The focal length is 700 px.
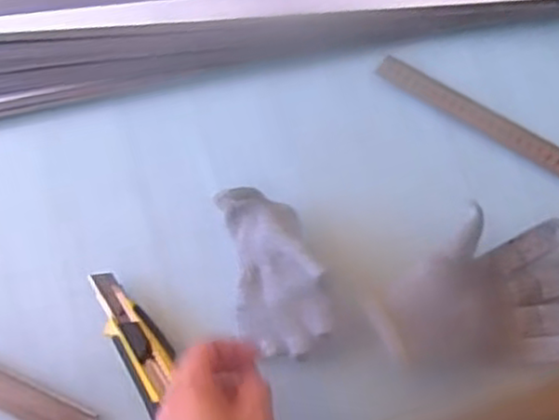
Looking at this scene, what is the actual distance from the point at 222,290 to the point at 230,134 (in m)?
0.150

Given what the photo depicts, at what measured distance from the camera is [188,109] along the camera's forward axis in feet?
2.232

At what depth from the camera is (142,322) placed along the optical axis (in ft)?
1.913

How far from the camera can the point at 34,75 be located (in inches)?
28.70

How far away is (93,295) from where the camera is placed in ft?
2.004

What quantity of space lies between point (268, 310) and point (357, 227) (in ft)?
0.359

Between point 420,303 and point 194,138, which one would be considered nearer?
point 420,303

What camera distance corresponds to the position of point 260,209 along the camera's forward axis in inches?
23.00

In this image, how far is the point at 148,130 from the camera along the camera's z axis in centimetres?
67.2

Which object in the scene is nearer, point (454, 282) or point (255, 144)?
point (454, 282)

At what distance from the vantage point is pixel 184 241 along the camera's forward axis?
62.4cm

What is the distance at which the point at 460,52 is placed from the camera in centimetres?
67.4

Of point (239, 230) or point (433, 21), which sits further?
point (433, 21)

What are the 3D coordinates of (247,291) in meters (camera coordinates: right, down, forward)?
(-0.024, 0.065, 0.572)

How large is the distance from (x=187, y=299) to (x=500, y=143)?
1.024ft

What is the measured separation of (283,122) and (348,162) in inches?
2.96

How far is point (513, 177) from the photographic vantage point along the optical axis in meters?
0.600

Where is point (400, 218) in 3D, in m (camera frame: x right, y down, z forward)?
(0.106, 0.007, 0.607)

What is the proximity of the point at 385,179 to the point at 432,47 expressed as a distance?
0.151 metres

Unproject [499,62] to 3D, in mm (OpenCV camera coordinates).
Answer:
(220, -147, 673)

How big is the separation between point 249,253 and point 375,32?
0.879 feet
